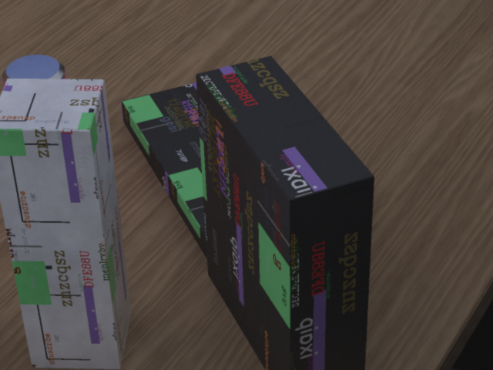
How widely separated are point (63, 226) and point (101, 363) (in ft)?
0.444

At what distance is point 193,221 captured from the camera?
102.5 cm

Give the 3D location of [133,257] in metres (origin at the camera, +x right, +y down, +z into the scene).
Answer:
(-0.096, 0.062, 1.021)

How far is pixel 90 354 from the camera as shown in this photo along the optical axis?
90.9 centimetres

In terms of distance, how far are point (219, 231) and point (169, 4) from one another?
0.507 meters

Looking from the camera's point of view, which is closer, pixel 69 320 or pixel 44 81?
pixel 44 81

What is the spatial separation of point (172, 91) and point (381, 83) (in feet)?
0.712

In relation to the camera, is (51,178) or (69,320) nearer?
(51,178)

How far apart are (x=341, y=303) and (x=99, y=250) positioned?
0.173 metres

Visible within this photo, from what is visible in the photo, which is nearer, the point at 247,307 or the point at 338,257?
the point at 338,257

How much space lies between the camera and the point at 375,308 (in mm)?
964

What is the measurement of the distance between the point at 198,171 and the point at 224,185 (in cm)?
18.9

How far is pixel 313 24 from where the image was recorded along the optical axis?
1327 millimetres

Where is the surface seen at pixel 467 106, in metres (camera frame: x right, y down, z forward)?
(0.219, -0.078, 1.190)

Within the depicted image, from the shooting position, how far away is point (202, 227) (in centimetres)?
101.1

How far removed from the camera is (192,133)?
1.121 meters

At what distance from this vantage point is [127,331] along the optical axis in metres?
0.949

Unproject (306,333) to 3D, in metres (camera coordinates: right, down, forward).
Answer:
(0.042, 0.103, 0.837)

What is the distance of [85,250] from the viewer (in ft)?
2.775

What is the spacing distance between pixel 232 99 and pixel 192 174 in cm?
22.8

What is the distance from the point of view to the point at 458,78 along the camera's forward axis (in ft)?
4.042
